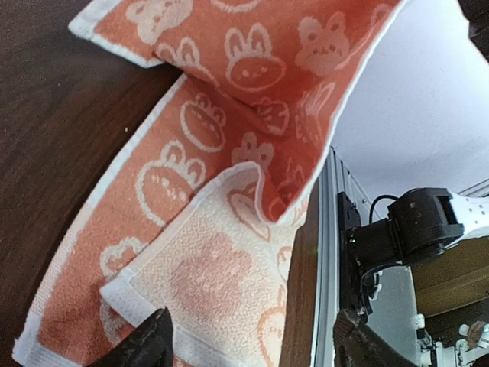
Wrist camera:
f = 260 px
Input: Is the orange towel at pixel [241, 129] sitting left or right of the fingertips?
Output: It's left for the orange towel at pixel [241, 129].
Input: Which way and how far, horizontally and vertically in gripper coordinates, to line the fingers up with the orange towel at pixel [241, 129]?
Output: You'd move 0.5 inches left and 1.6 inches up.
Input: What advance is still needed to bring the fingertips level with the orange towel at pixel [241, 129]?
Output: The orange towel at pixel [241, 129]: 7.1 inches.
